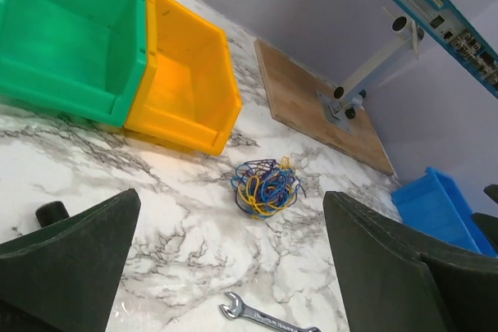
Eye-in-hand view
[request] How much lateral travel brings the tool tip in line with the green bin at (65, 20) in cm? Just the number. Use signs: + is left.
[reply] +20.3
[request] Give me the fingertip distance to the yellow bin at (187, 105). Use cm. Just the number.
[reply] 31.1
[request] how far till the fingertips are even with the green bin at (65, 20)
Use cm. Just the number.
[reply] 27.7
